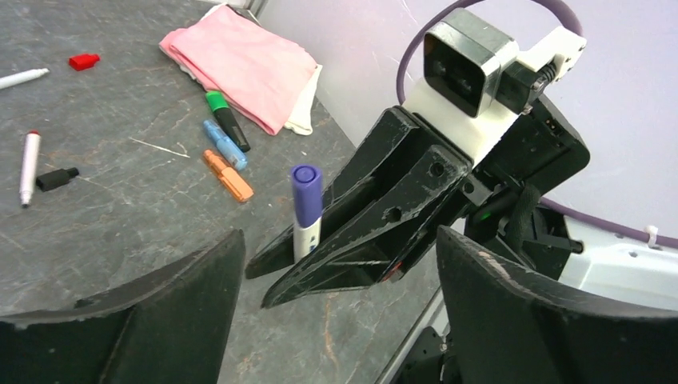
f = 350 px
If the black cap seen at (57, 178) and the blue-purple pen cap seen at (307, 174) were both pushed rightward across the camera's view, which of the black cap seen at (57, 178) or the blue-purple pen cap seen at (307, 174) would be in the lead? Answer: the blue-purple pen cap
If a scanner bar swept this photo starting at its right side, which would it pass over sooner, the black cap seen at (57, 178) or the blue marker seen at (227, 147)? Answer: the blue marker
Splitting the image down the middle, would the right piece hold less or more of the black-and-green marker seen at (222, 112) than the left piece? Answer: less
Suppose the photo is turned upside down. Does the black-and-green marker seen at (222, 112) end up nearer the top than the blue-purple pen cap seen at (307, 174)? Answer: no
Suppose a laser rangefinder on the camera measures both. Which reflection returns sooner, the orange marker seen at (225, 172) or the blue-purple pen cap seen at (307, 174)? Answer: the blue-purple pen cap
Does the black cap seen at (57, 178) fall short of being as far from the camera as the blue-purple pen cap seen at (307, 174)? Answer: no
